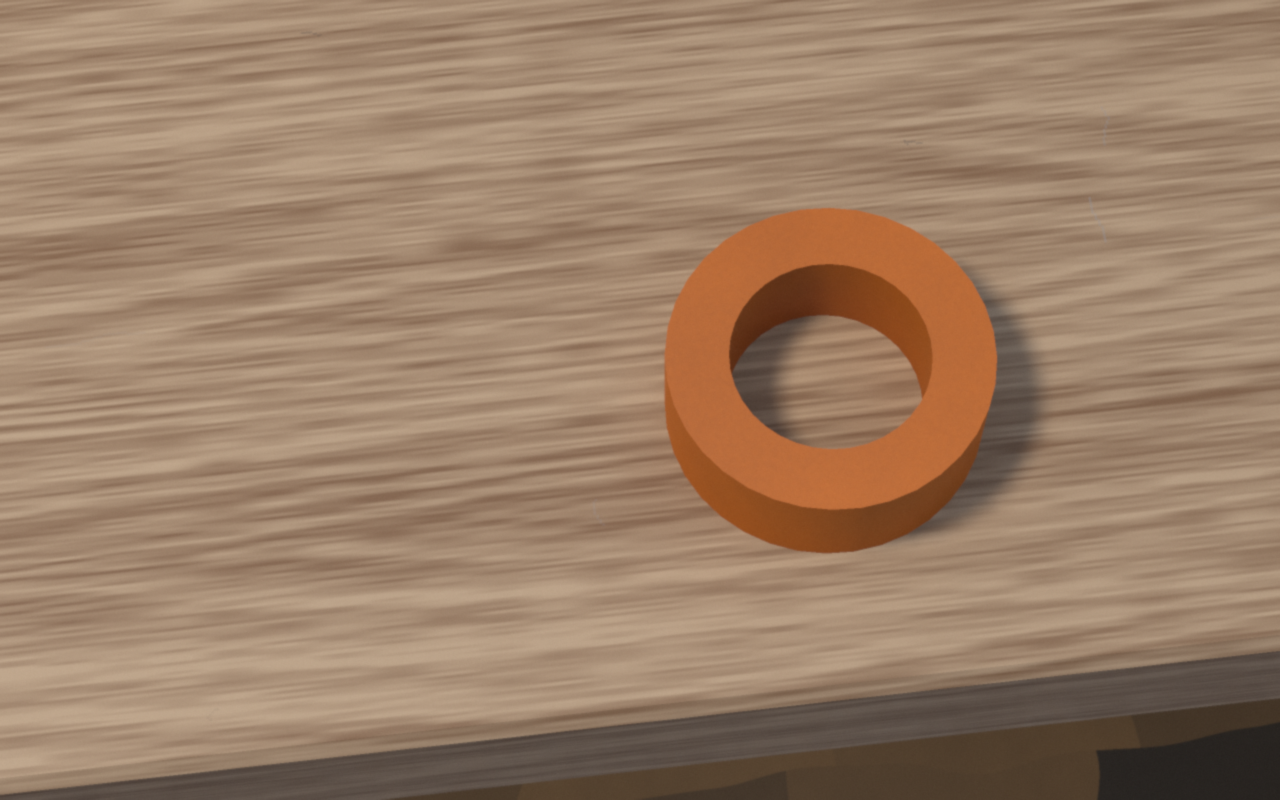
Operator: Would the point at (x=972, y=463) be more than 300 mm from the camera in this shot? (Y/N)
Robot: Y
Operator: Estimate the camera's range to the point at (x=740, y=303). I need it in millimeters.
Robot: 457 mm
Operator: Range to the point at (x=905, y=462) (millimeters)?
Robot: 446 mm
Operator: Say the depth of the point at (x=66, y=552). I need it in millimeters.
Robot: 461 mm
